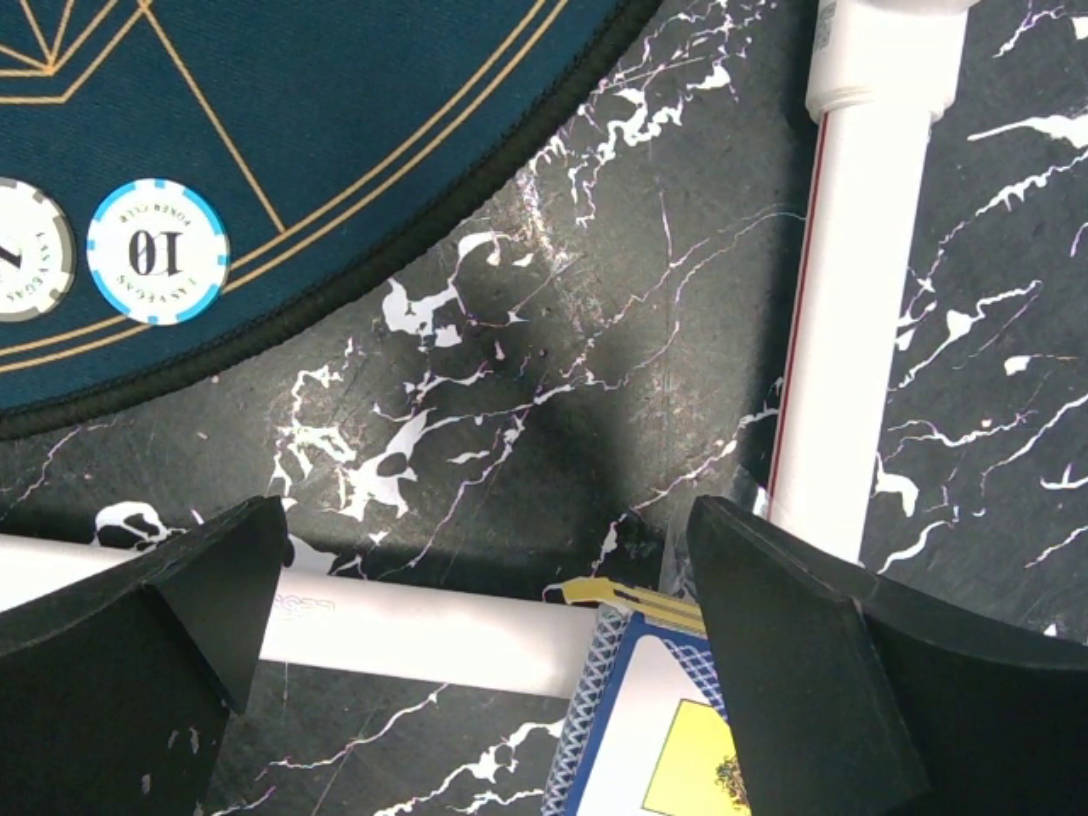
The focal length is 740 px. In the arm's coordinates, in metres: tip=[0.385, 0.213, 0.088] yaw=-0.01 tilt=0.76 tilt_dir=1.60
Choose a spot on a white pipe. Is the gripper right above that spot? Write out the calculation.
White pipe: at (436, 636)
Going straight down, the gripper lands at: (492, 452)
Gap right in the image ≈ -0.016 m
Gap up in the image ≈ -0.047 m
Image right, in the arm's axes = (cos(yaw), sin(yaw)) = (cos(-0.01), sin(-0.01)) = (1.000, -0.010)
Image up, in the arm's axes = (-sin(yaw), cos(yaw)) = (0.010, 1.000)
Move = gap right × image right + gap up × image up = -0.016 × (1.000, -0.010) + (-0.047) × (0.010, 1.000) = (-0.016, -0.047) m
Goal = tip + move = (0.385, 0.213) + (-0.016, -0.047) = (0.369, 0.166) m
Length of the move = √((-0.016)² + (-0.047)²) = 0.050 m
Lined up (within 0.02 m)? 0.050 ≥ 0.02, so no
